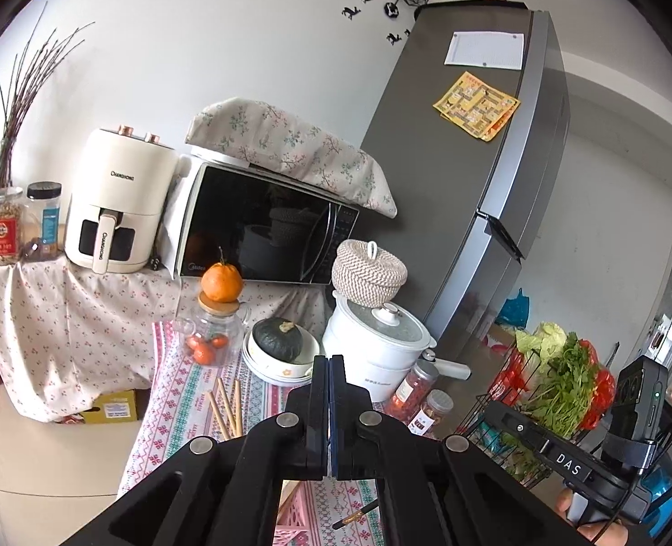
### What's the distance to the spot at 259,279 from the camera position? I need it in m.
Approximately 0.688 m.

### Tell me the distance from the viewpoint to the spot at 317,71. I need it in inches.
Approximately 32.3 in.

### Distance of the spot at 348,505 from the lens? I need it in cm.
Approximately 32.0 cm.

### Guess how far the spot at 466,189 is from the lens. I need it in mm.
Approximately 749 mm.

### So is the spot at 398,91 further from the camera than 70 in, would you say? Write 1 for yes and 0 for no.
0

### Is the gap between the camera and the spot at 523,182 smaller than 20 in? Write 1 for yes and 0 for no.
0

